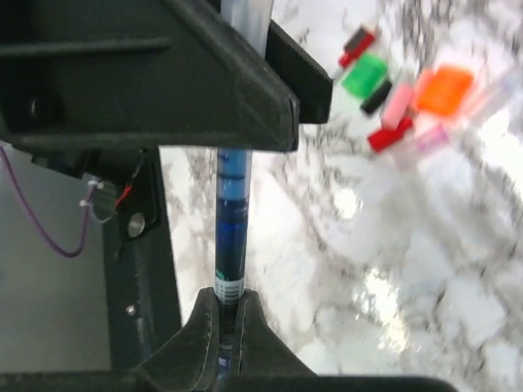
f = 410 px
Does the width of the green highlighter exceed 0.02 meters? yes
The green highlighter is how far from the camera in m? about 0.318 meters
